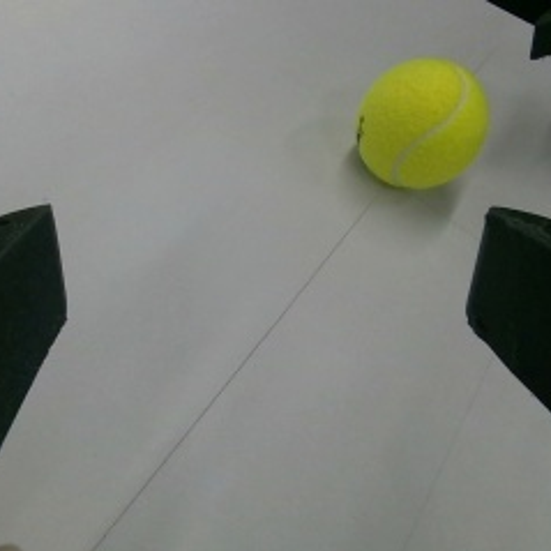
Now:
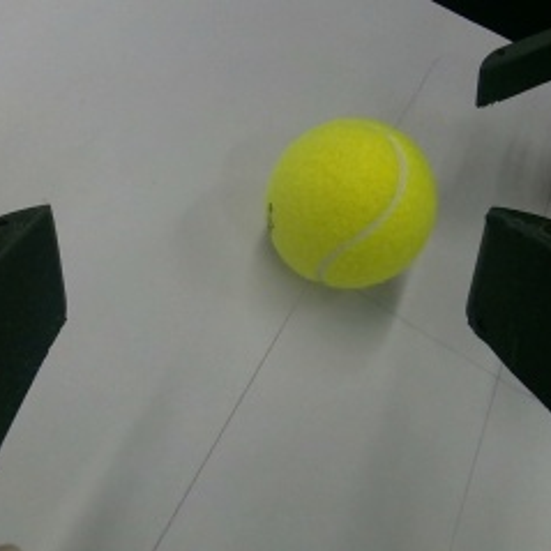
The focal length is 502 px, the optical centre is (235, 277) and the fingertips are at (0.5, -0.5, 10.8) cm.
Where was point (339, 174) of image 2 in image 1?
[417, 87]
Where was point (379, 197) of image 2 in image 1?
[446, 104]
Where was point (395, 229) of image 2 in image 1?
[457, 129]
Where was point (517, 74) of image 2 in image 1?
out of view
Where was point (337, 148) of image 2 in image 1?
[417, 71]
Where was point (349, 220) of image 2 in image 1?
[423, 120]
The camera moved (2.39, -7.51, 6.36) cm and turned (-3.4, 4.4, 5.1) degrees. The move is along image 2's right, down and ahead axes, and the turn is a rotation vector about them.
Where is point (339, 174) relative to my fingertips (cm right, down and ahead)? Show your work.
In image 1: (417, 87)
Lens distortion: small
Without the rotation = (417, 87) rotated by (3.4, -4.4, -5.1) degrees = (360, 43)
Parallax in y = 43 - 174 = -131 px
Pixels from centre = 43 - 277 = -234 px
Depth = (focal length * move down - pixels from centre * move ahead) / parallax = (502 * (-7.51) - (-234) * 6.36) / (-131) = (-3770.02 - (-1488.24)) / (-131) = -2281.78 / (-131) = 17.4 cm
Right of the camera = (x - centre x) * depth / focal length = (339 - 235) * 17.4 / 502 = 3.6 cm
Down from the camera = (y - centre y) * depth / focal length = (174 - 277) * 17.4 / 502 = -3.6 cm
From the fingertips = (right, down, depth) - fingertips = (3.6, -3.6, 17.4) - (0.5, -0.5, 10.8) = (3.1, -3.1, 6.6) cm
Is that point where the fingertips would close? no
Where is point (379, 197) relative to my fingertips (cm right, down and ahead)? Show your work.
In image 1: (446, 104)
Lens distortion: small
Without the rotation = (446, 104) rotated by (3.4, -4.4, -5.1) degrees = (389, 59)
Parallax in y = 59 - 197 = -138 px
Pixels from centre = 59 - 277 = -218 px
Depth = (focal length * move down - pixels from centre * move ahead) / parallax = (502 * (-7.51) - (-218) * 6.36) / (-138) = (-3770.02 - (-1386.48)) / (-138) = -2383.54 / (-138) = 17.3 cm
Right of the camera = (x - centre x) * depth / focal length = (379 - 235) * 17.3 / 502 = 5.0 cm
Down from the camera = (y - centre y) * depth / focal length = (197 - 277) * 17.3 / 502 = -2.8 cm
From the fingertips = (right, down, depth) - fingertips = (5.0, -2.8, 17.3) - (0.5, -0.5, 10.8) = (4.5, -2.3, 6.5) cm
Is that point where the fingertips would close? no
